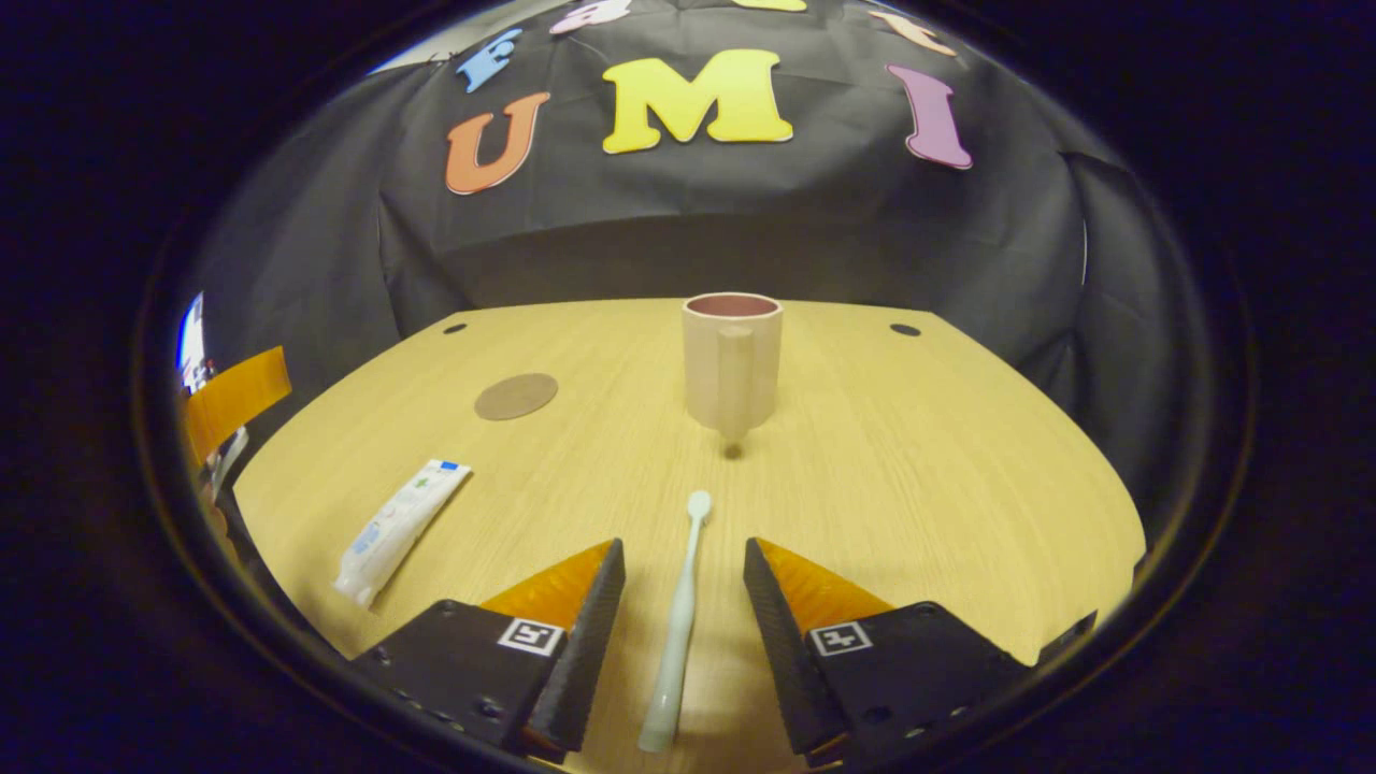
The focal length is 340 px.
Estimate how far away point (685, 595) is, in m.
0.145
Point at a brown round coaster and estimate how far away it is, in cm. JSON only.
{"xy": [518, 393], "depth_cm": 33.9}
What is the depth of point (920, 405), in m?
0.297
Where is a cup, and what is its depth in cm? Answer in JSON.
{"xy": [733, 320], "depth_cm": 22.2}
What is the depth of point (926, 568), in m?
0.145
